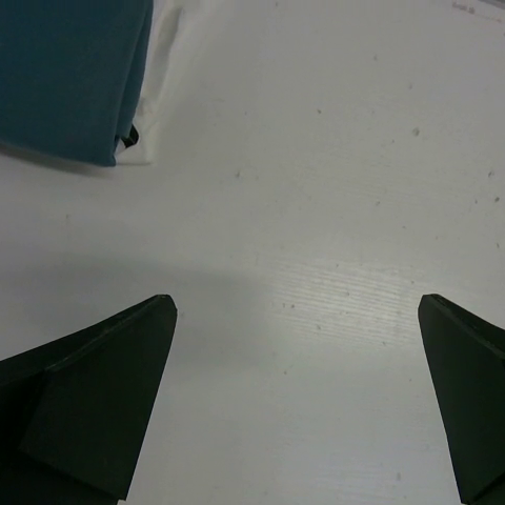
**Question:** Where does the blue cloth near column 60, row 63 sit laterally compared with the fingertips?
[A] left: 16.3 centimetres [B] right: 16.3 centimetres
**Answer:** [A] left: 16.3 centimetres

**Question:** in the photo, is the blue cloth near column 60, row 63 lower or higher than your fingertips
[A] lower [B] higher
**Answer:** [B] higher

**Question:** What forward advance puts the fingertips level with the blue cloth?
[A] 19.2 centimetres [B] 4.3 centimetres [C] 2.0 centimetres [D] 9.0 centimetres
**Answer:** [A] 19.2 centimetres

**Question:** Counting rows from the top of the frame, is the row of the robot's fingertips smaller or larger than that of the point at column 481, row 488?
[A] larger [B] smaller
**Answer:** [B] smaller

